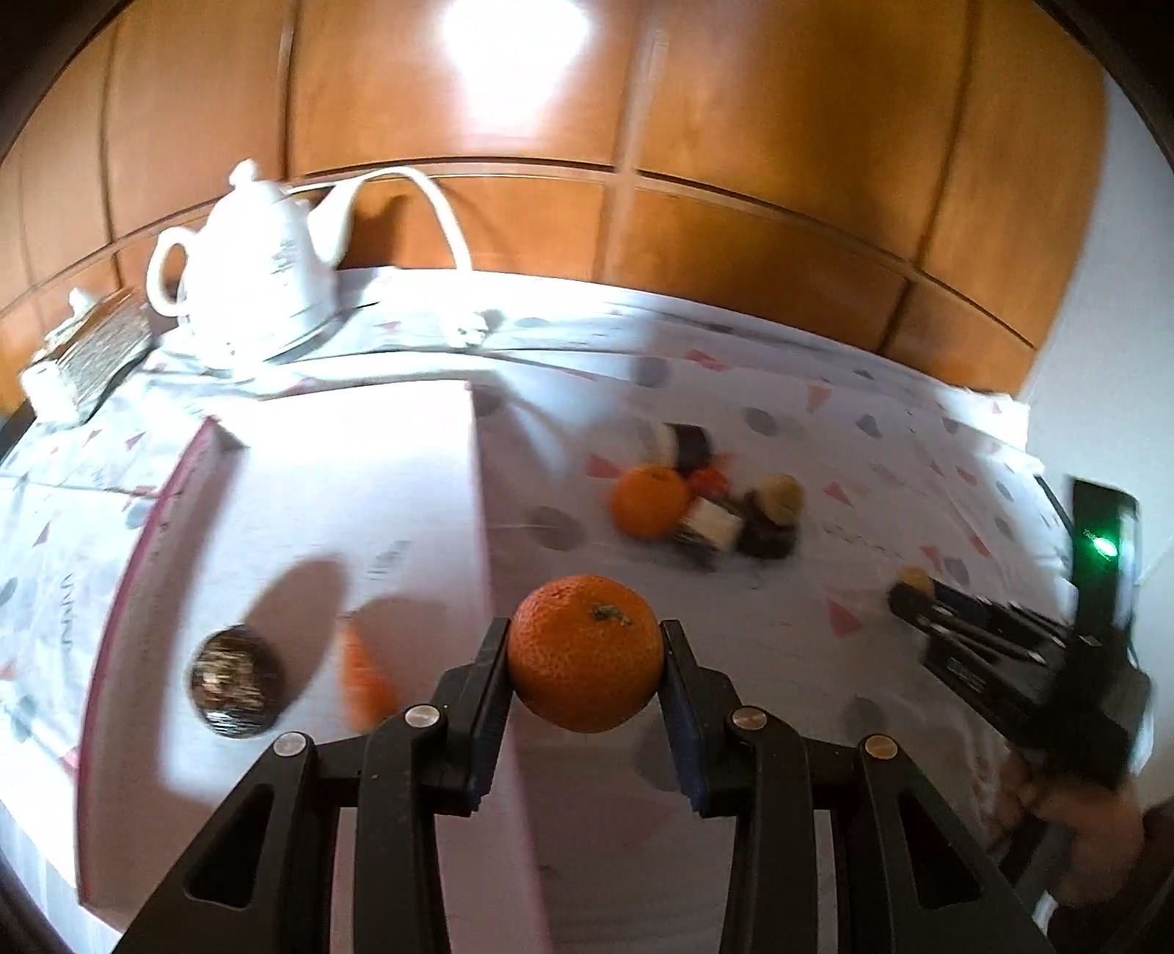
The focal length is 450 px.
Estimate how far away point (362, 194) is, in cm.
35.5
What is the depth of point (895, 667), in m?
0.197
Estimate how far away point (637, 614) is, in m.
0.103
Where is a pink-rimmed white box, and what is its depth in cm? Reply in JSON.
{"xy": [294, 514], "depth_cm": 20.9}
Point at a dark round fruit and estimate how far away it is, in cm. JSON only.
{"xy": [235, 688], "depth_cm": 11.9}
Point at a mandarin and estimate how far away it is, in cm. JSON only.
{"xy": [585, 652], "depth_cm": 9.4}
